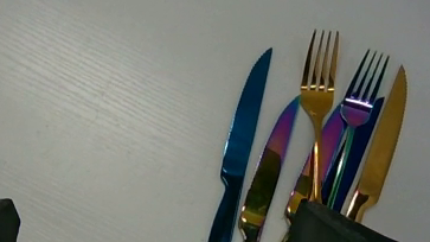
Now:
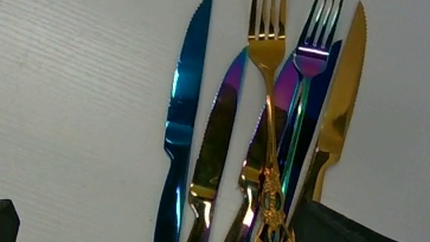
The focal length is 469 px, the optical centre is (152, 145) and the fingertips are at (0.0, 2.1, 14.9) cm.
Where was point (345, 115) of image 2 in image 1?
[384, 163]
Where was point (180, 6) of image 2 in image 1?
[243, 57]
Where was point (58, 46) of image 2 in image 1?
[136, 81]
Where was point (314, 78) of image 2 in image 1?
[358, 128]
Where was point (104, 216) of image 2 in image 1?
[162, 231]
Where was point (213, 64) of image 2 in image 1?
[269, 108]
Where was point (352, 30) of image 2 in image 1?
[394, 89]
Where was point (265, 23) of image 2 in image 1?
[317, 76]
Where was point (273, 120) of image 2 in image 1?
[319, 160]
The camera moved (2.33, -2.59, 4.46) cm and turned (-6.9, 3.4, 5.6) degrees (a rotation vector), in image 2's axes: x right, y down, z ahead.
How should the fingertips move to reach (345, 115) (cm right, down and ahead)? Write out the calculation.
Match in image 1: (384, 163)
Lens distortion: small
Without the rotation = (384, 163) rotated by (6.9, -3.4, -5.6) degrees = (349, 86)
Shift in y = 86 - 115 = -29 px
Pixels from centre = 86 - 145 = -59 px
Depth = (focal length * move down - pixels from centre * move ahead) / shift = (469 * (-2.59) - (-59) * 4.46) / (-29) = (-1214.71 - (-263.14)) / (-29) = -951.57 / (-29) = 32.8 cm
Right of the camera = (x - centre x) * depth / focal length = (345 - 152) * 32.8 / 469 = 13.5 cm
Down from the camera = (y - centre y) * depth / focal length = (115 - 145) * 32.8 / 469 = -2.1 cm
From the fingertips = (right, down, depth) - fingertips = (13.5, -2.1, 32.8) - (0.0, 2.1, 14.9) = (13.5, -4.2, 17.9) cm
Is that point where the fingertips would close? no
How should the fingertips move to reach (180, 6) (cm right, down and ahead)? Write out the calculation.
Match in image 1: (243, 57)
Lens distortion: small
Without the rotation = (243, 57) rotated by (6.9, -3.4, -5.6) degrees = (205, -9)
Shift in x = 205 - 180 = 25 px
Pixels from centre = 205 - 152 = 53 px
Depth = (focal length * move right - pixels from centre * move ahead) / shift = (469 * 2.33 - 53 * 4.46) / 25 = (1092.77 - 236.38) / 25 = 856.39 / 25 = 34.3 cm
Right of the camera = (x - centre x) * depth / focal length = (180 - 152) * 34.3 / 469 = 2.0 cm
Down from the camera = (y - centre y) * depth / focal length = (6 - 145) * 34.3 / 469 = -10.2 cm
From the fingertips = (right, down, depth) - fingertips = (2.0, -10.2, 34.3) - (0.0, 2.1, 14.9) = (2.0, -12.3, 19.4) cm
Is that point where the fingertips would close? no
